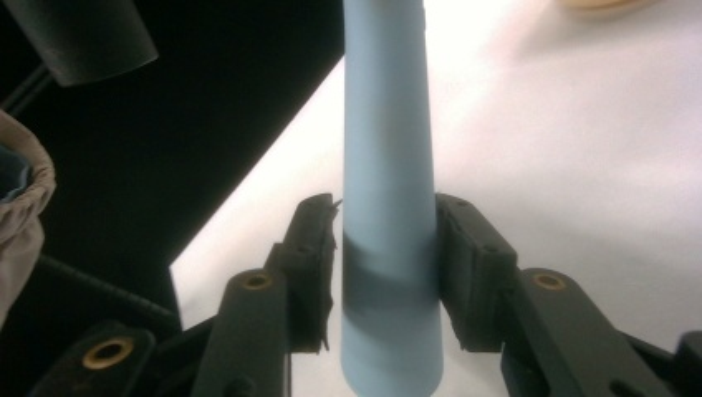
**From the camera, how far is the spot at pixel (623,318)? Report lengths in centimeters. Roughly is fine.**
The camera is 11 centimeters from the spot at pixel (623,318).

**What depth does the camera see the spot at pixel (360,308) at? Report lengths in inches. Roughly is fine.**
Roughly 3 inches.

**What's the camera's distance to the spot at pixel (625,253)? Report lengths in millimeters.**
Somewhere near 117 millimeters.

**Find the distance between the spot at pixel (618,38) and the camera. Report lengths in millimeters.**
The depth is 175 millimeters.

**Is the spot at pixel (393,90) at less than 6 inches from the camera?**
Yes.

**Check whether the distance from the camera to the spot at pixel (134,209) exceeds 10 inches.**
Yes.

